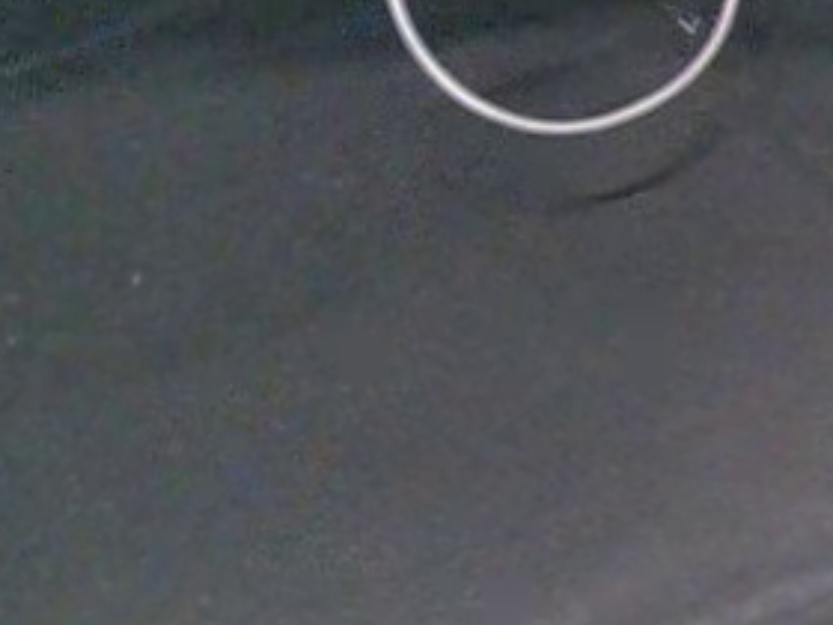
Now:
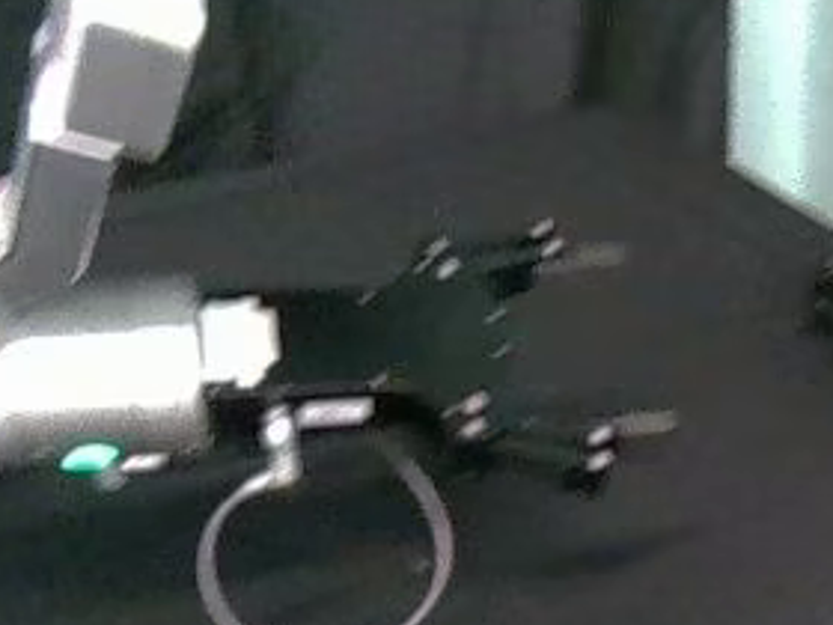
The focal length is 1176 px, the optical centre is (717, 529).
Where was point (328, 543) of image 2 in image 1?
out of view
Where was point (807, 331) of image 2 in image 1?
out of view
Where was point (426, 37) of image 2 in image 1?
out of view
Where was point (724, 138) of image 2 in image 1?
out of view
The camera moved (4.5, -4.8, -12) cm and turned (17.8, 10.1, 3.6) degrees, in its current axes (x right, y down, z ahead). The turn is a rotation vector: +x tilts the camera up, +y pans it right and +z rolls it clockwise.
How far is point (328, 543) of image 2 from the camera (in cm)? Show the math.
In image 1: out of view, so can't triangulate
Depth by eye ≈ 48.2 cm
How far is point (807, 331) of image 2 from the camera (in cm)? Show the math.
In image 1: out of view, so can't triangulate
Depth by eye ≈ 63.8 cm
